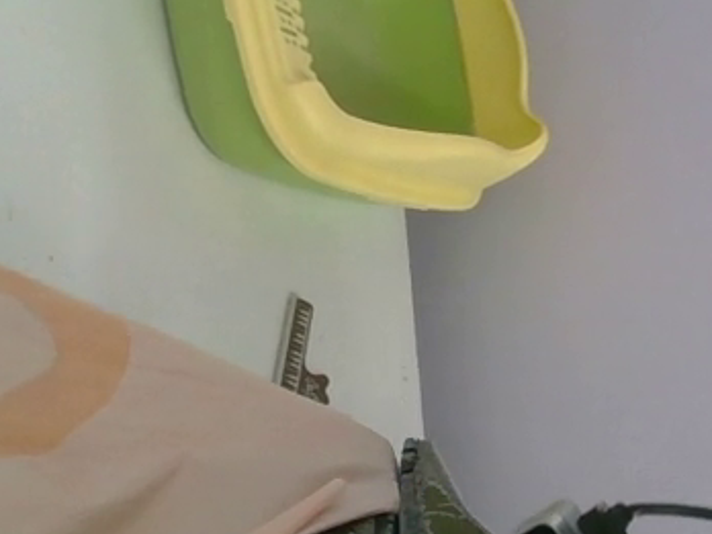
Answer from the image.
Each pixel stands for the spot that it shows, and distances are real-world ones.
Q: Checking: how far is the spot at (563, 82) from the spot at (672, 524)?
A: ~44.0 cm
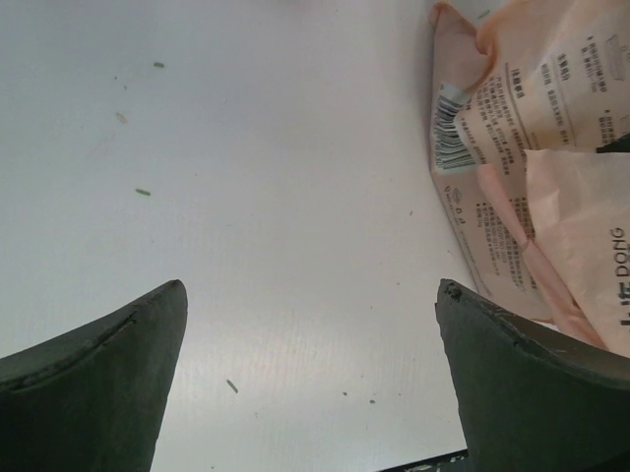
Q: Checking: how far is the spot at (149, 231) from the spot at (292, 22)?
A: ~15.7 cm
